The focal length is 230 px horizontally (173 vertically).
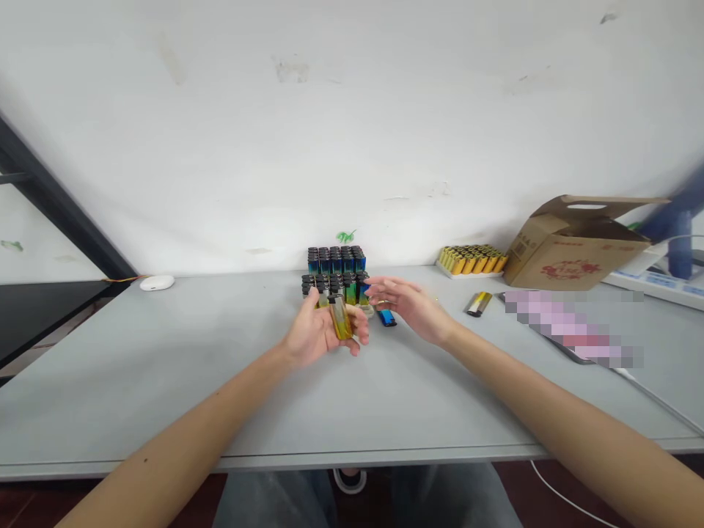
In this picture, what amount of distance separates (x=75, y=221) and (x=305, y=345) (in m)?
0.536

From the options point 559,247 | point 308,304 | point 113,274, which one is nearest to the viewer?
point 308,304

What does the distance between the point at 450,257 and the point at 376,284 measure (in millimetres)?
254

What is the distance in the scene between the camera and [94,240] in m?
0.416

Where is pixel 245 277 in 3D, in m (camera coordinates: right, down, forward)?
(-0.250, 0.041, 0.521)

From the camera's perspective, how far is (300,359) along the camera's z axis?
257 millimetres

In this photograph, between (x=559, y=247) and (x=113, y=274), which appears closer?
(x=559, y=247)

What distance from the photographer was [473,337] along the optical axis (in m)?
0.280

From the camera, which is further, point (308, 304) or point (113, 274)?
point (113, 274)

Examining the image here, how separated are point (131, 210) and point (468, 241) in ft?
2.304

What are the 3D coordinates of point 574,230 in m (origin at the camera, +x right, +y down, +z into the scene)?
(0.406, -0.080, 0.480)

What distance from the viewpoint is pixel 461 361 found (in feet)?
0.935

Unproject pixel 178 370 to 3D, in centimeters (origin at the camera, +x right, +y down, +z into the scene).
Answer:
(-22.2, 18.1, 27.7)

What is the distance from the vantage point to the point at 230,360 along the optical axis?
30.4 cm

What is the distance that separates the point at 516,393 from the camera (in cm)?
25.7

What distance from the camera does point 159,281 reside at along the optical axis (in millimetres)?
462

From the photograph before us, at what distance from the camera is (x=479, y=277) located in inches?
21.19

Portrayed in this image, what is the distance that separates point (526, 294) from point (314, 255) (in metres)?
0.486

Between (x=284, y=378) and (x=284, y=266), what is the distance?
1.106 ft

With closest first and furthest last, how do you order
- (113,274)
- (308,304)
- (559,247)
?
(308,304)
(559,247)
(113,274)

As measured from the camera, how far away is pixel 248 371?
0.764 feet

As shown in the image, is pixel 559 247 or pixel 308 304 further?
pixel 559 247

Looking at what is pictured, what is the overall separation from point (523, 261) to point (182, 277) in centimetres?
72.4
